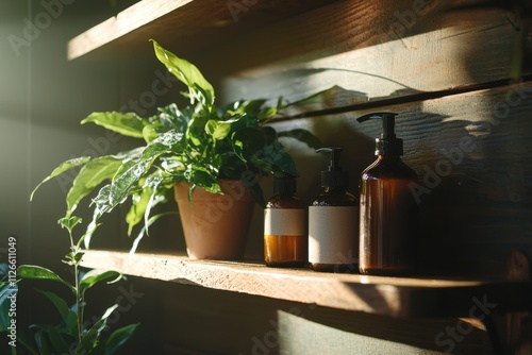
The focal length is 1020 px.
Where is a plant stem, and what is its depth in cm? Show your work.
Pixel: (77, 288)
Opposite edges: (69, 230), (80, 341)
Size in the image = sqrt((80 - 69)**2 + (341 - 230)**2) = 112 px
Real size ~ 16.7 cm
Distance = focal length * real size / size in the image = 1020 * 16.7 / 112 = 152.1 cm
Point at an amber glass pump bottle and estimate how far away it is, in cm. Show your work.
Pixel: (387, 206)
Opposite edges: (387, 113), (387, 274)
Size in the image = 274 - 113 = 161 px
Real size ~ 18.8 cm
Distance = focal length * real size / size in the image = 1020 * 18.8 / 161 = 119.1 cm
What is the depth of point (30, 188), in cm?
164.0
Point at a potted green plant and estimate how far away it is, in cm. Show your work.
Pixel: (188, 163)
Opposite edges: (37, 186), (316, 141)
Size in the image = sqrt((316 - 37)**2 + (186 - 141)**2) = 283 px
Real size ~ 38.6 cm
Distance = focal length * real size / size in the image = 1020 * 38.6 / 283 = 139.1 cm
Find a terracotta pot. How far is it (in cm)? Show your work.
Pixel: (215, 220)
Opposite edges: (218, 259), (219, 182)
Size in the image = sqrt((219 - 218)**2 + (259 - 182)**2) = 77 px
Real size ~ 10.7 cm
Distance = focal length * real size / size in the image = 1020 * 10.7 / 77 = 141.7 cm
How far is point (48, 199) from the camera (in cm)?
166.0
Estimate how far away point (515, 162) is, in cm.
119.2
